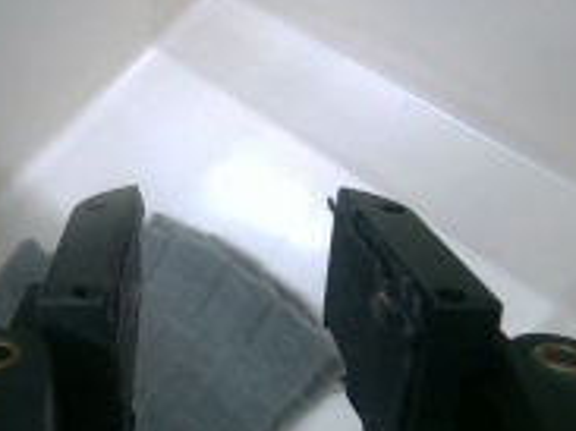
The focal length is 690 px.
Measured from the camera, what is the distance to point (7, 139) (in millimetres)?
272

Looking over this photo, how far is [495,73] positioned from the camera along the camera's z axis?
261 mm

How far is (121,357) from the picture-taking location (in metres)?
0.08

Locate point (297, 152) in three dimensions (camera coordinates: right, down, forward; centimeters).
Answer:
(0.3, -2.6, 28.7)

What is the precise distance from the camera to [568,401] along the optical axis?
0.228ft

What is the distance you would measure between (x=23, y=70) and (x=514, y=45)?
0.594 feet

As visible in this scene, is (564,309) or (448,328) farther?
(564,309)

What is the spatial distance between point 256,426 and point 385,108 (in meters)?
0.14

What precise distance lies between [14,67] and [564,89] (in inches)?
7.84

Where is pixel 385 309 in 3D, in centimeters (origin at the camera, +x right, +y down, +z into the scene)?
(1.2, 1.2, 8.8)

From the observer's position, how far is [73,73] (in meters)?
0.28

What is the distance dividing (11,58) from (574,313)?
225 millimetres

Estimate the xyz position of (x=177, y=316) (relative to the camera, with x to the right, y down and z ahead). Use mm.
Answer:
(-40, 36, 242)

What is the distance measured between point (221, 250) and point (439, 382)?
0.586 ft

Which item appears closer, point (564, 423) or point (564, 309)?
point (564, 423)

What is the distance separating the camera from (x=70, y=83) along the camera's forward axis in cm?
28.7

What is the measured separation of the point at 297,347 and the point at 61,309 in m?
0.17

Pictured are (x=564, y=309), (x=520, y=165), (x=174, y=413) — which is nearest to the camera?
(x=174, y=413)

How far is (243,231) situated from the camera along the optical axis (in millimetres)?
271

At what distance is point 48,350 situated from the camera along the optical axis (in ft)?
0.23

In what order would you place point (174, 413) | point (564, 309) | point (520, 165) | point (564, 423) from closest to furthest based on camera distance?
point (564, 423) < point (174, 413) < point (564, 309) < point (520, 165)

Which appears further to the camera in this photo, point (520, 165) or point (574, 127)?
point (520, 165)

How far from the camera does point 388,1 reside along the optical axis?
10.54 inches
